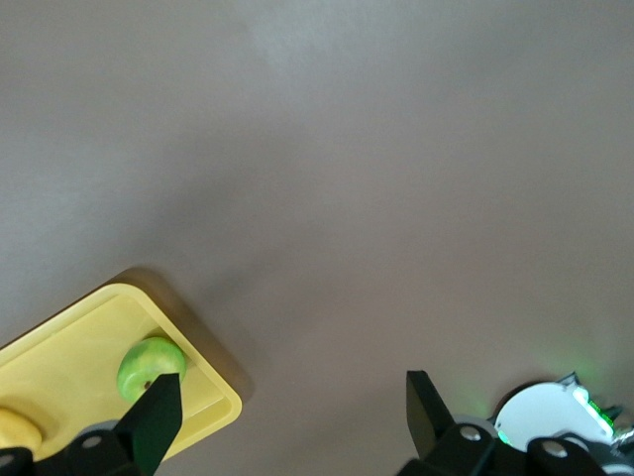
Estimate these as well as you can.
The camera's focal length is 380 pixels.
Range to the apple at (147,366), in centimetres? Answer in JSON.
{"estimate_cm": 45.4}
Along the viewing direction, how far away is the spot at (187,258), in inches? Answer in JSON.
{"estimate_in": 18.9}
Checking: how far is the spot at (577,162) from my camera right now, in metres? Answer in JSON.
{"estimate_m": 0.508}
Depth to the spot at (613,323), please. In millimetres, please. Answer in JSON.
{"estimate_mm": 625}
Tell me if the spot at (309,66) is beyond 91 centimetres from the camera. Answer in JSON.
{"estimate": false}
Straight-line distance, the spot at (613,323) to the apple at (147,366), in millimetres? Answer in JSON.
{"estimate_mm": 711}
